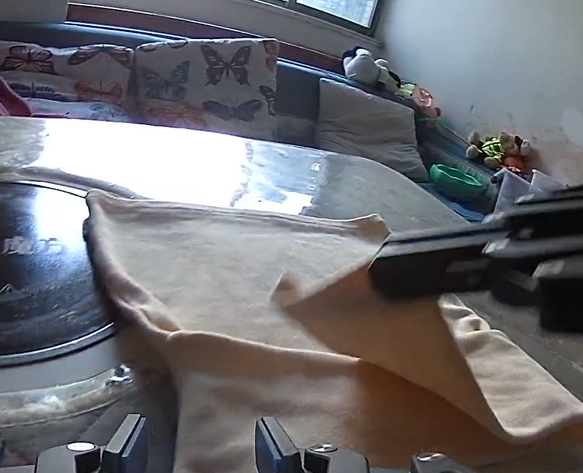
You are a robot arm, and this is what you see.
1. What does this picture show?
A piece of peach-coloured cloth lies on a shiny table, with dark gripper parts in the foreground and cushions and soft toys in the background.
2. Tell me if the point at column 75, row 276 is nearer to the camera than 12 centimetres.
No.
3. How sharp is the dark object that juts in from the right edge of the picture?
Blurry and out of focus
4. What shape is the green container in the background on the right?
It looks rounded, like a shallow bowl or basin.
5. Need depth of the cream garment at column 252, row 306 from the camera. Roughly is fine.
About 29 centimetres.
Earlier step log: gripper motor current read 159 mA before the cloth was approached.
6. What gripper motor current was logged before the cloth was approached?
159 mA
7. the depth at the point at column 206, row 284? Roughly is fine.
About 30 centimetres.
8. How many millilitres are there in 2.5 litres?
2,500 millilitres
